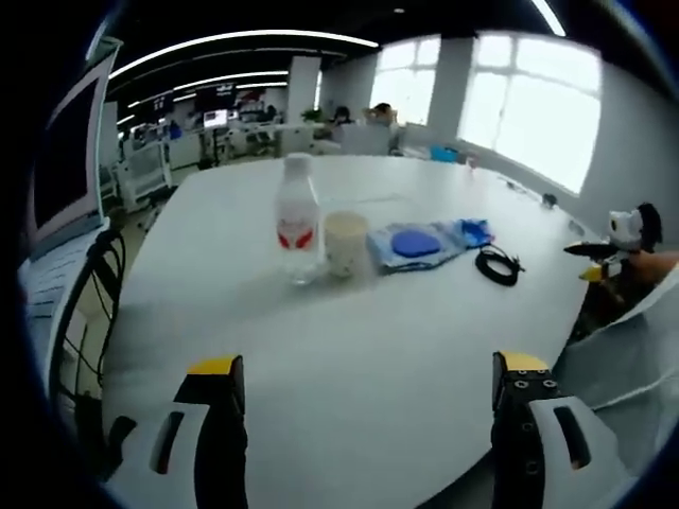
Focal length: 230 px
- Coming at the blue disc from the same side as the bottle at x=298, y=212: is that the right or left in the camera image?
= left
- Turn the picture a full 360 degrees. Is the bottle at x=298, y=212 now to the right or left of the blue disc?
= left
